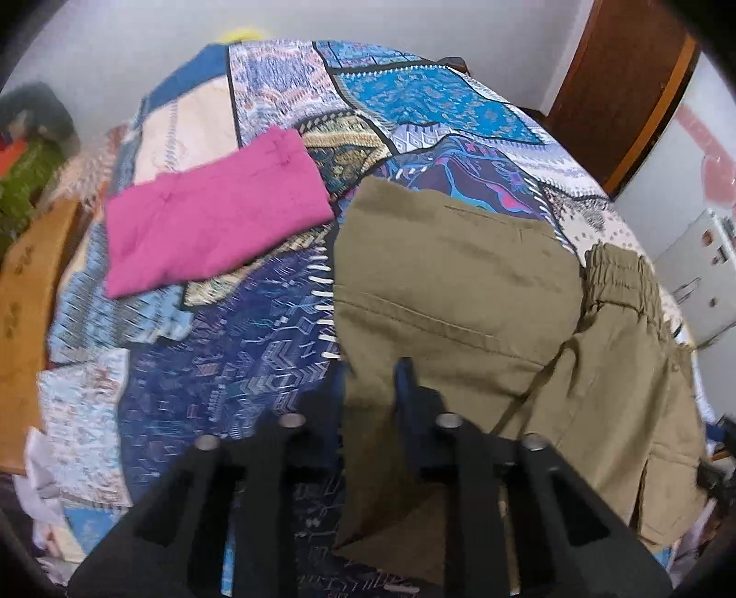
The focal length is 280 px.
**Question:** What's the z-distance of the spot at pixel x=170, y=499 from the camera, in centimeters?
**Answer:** 4.0 cm

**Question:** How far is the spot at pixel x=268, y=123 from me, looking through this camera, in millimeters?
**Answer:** 311 mm

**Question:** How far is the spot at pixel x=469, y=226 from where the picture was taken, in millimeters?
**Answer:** 134 mm

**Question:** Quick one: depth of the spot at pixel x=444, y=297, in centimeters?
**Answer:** 11.6 cm

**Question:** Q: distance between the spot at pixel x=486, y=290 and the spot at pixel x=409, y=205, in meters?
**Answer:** 0.056 m

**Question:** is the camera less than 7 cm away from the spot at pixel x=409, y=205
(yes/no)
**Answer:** no

